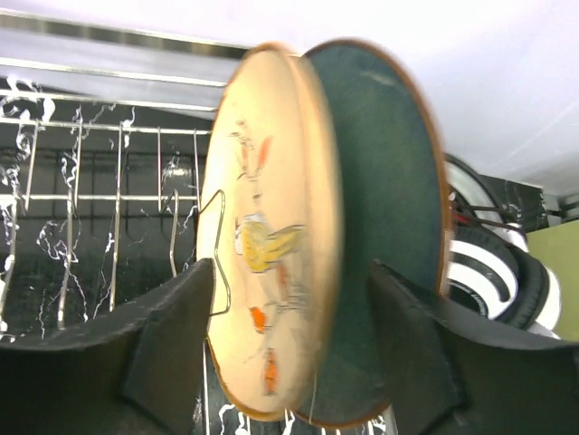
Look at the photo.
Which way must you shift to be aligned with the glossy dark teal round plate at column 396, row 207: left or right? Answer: right
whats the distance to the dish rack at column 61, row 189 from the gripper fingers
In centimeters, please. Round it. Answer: 24
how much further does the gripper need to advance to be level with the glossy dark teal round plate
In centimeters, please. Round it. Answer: 1
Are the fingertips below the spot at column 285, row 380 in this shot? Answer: no
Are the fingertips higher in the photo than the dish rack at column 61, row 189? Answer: no
